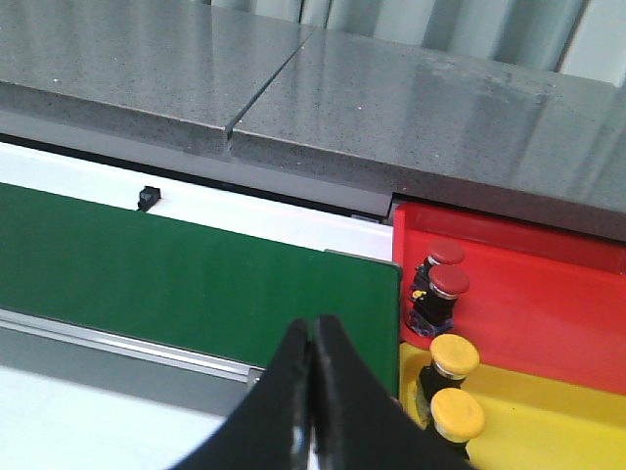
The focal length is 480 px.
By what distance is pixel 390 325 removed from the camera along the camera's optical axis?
15.90 inches

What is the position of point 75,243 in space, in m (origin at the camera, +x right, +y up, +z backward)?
(-0.209, -0.017, -0.432)

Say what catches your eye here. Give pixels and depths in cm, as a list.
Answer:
- grey stone ledge (391, 98): 78.1 cm
- bare green conveyor belt (177, 275): 41.5 cm

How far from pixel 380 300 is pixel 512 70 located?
80.6 cm

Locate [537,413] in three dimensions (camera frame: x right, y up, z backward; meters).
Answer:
(0.200, -0.166, -0.426)

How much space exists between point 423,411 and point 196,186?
0.42 meters

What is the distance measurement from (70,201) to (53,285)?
12.0cm

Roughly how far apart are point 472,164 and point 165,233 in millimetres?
390

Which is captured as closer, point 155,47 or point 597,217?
point 597,217

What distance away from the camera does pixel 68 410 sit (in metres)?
0.38

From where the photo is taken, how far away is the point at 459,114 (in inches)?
30.09

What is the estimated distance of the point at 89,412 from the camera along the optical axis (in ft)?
1.25

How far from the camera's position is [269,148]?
611 mm

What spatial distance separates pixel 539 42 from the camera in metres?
1.08

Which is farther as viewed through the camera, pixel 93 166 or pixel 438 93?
pixel 438 93

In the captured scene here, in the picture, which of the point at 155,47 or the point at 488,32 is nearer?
the point at 155,47

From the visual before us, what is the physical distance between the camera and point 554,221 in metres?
0.59

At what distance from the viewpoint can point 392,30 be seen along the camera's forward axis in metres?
1.12
